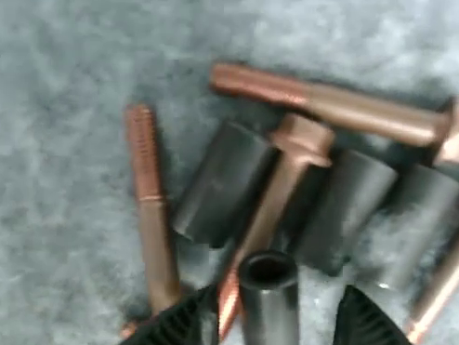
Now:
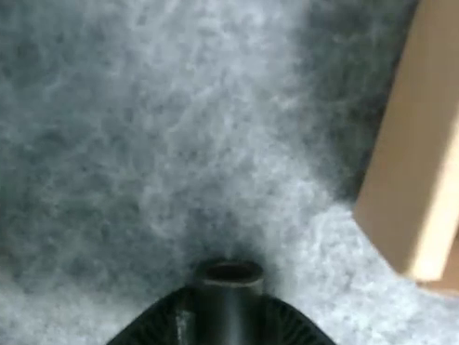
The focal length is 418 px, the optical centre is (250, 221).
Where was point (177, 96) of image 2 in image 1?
out of view
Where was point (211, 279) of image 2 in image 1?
on the gripper
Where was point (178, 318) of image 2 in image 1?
on the gripper
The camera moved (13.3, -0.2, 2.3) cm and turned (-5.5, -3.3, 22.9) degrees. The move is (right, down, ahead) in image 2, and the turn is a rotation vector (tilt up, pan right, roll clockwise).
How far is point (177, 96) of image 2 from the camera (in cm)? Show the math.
Match in image 1: out of view, so can't triangulate
Depth by eye ≈ 10.1 cm
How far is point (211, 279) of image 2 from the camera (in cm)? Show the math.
Match in image 1: it moves with the camera, so can't triangulate
Depth by eye ≈ 10.2 cm
